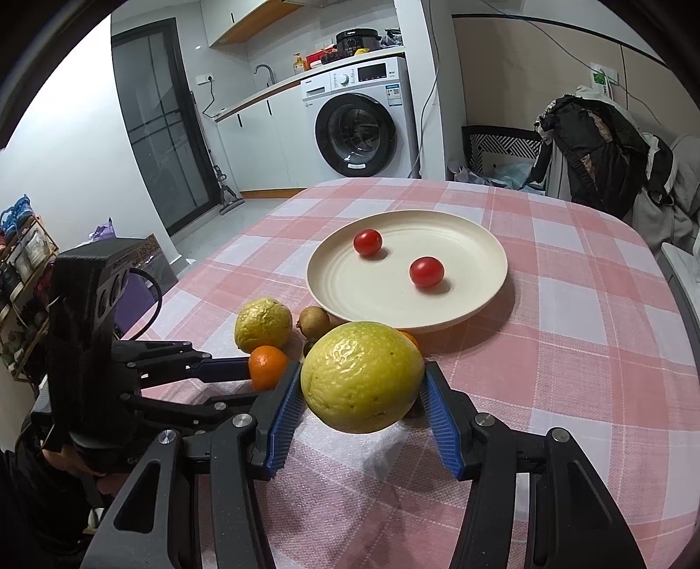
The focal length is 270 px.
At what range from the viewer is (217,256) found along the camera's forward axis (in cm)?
38.8

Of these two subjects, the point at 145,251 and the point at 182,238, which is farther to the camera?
the point at 182,238

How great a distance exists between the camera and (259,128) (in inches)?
59.69

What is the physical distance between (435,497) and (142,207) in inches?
66.77

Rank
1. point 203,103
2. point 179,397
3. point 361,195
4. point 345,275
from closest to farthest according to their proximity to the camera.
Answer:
1. point 179,397
2. point 345,275
3. point 361,195
4. point 203,103

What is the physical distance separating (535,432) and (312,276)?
0.756ft

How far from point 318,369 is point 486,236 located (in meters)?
0.23

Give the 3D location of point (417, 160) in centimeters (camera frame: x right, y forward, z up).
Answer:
(25.7, 112.9, 68.1)

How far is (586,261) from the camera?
0.23m

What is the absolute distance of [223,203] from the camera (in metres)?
2.05

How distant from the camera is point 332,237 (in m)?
0.30

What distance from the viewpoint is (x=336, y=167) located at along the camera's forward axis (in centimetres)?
130.5

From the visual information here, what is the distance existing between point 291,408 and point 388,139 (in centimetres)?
125.1

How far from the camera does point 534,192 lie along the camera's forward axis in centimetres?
114.3

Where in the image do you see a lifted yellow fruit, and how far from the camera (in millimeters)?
[362, 377], 90 millimeters

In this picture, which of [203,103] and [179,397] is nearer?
[179,397]

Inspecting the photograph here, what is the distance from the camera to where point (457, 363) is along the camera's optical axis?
0.18 meters

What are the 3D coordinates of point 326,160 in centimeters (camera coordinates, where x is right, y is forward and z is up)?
(-19.9, 130.3, 77.9)
